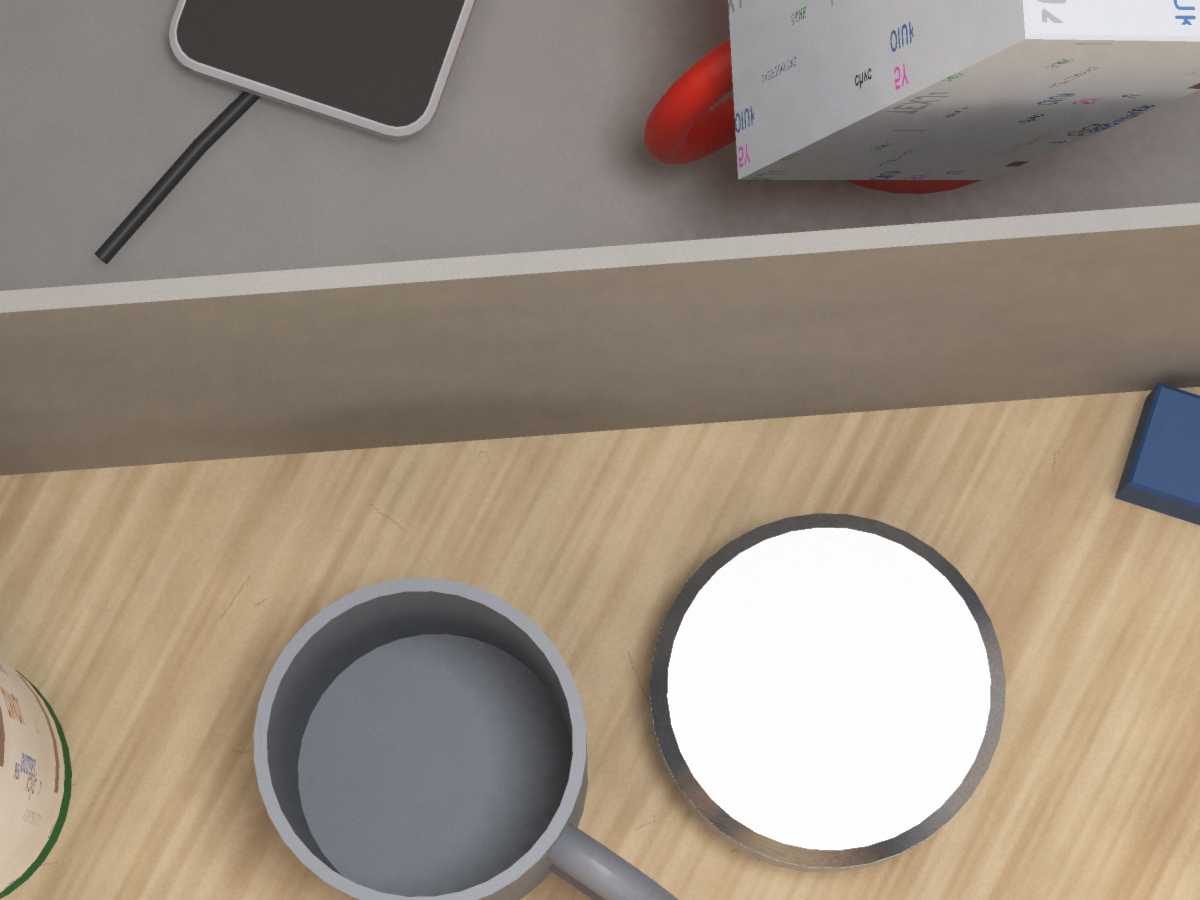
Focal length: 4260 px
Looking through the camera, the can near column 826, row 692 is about 101.3 cm away.
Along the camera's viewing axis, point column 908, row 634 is 101.5 cm out.
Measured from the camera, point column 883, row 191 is 106.3 cm away.
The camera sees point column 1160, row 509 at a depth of 104.9 cm.
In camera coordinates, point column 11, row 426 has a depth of 98.1 cm.
